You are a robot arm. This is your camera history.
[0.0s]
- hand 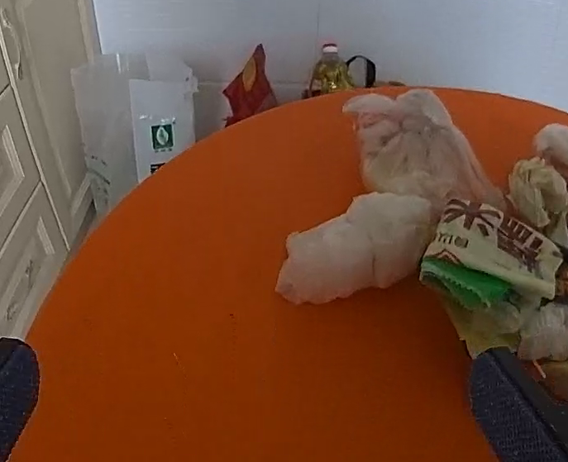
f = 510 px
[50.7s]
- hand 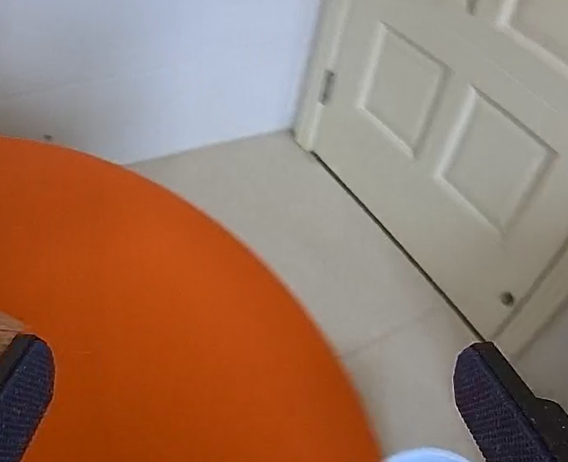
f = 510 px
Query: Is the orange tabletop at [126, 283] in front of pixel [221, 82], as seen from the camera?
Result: Yes.
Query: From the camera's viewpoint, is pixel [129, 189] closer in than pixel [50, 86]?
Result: Yes.
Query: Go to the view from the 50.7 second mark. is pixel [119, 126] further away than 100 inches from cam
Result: No.
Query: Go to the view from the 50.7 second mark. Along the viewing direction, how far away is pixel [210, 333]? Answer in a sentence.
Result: Pixel [210, 333] sits about 14.0 inches away.
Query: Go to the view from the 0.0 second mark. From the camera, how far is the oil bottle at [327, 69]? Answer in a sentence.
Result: It's 47.1 inches away.
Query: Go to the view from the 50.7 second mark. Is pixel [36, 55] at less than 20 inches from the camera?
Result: No.
